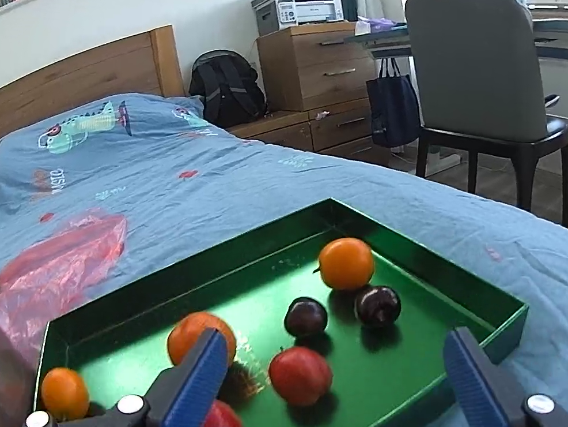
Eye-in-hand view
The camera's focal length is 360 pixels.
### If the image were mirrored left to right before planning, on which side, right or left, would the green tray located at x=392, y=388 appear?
left

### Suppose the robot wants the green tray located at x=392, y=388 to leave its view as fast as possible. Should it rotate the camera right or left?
left

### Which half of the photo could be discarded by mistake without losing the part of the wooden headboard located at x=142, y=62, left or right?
right

